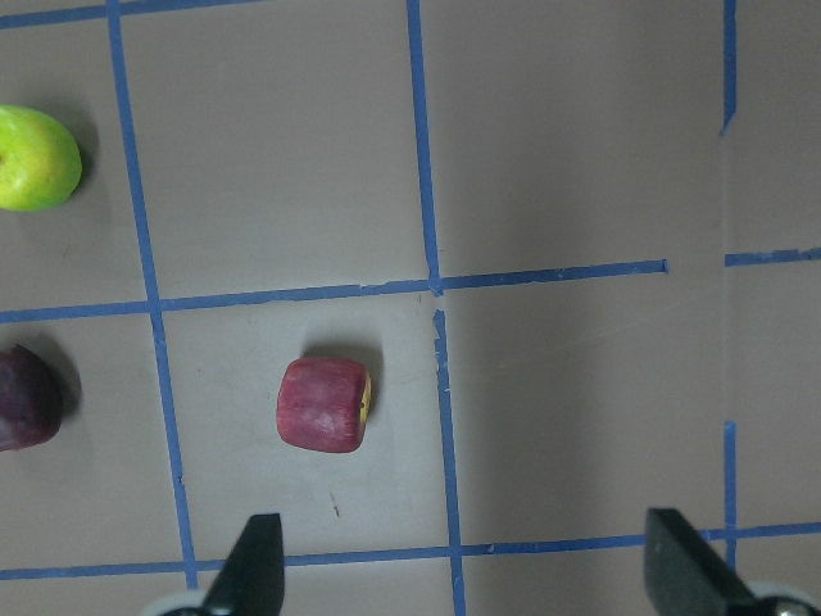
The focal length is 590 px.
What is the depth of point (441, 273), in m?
0.494
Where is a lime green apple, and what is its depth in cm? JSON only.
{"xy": [36, 158], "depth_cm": 43.5}
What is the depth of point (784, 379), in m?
0.496
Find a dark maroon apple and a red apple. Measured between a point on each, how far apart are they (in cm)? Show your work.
Dark maroon apple: at (26, 398), depth ≈ 47.1 cm
Red apple: at (322, 403), depth ≈ 44.4 cm
Difference across the image ≈ 24.0 cm
Depth difference = 47.1 − 44.4 = 2.7 cm
Distance = √(difference across the image² + depth difference²) = √(24.0² + 2.7²) = 24.2 cm
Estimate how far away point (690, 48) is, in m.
0.462
